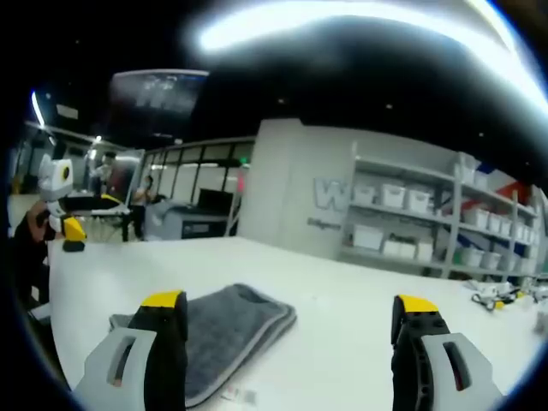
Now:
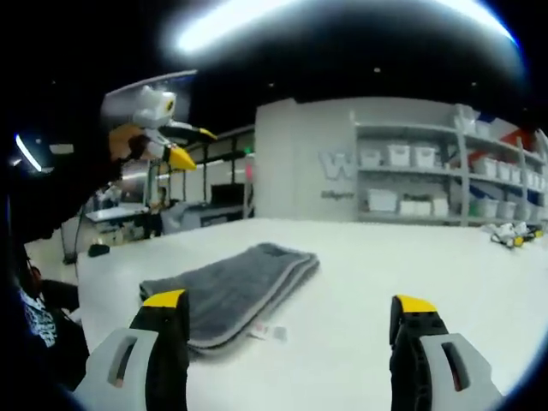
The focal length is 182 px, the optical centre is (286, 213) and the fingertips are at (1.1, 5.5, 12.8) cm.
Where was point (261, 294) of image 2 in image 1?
[234, 357]
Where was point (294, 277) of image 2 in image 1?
[269, 337]
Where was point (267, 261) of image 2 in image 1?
[243, 310]
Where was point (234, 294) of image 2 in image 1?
[207, 353]
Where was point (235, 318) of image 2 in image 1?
[207, 383]
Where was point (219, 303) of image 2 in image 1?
[193, 360]
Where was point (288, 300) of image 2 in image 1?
[261, 359]
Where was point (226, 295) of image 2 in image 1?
[199, 353]
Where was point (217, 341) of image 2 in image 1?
[190, 403]
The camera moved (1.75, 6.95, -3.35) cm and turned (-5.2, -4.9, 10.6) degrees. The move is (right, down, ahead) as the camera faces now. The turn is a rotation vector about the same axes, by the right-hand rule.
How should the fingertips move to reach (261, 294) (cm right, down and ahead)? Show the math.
In image 1: (234, 357)
Lens distortion: too large to triangulate
Depth by eye: about 23.3 cm
Right of the camera: about -3.4 cm
Down from the camera: about 11.3 cm
From the fingertips = (right, down, depth) - fingertips = (-3.4, 11.3, 23.3) - (1.1, 5.5, 12.8) = (-4.5, 5.8, 10.5) cm
Between the fingers? no
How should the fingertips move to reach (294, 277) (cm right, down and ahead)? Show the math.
In image 1: (269, 337)
Lens distortion: too large to triangulate
Depth by eye: about 30.0 cm
Right of the camera: about 1.5 cm
Down from the camera: about 11.1 cm
From the fingertips = (right, down, depth) - fingertips = (1.5, 11.1, 30.0) - (1.1, 5.5, 12.8) = (0.4, 5.6, 17.2) cm
Between the fingers? no
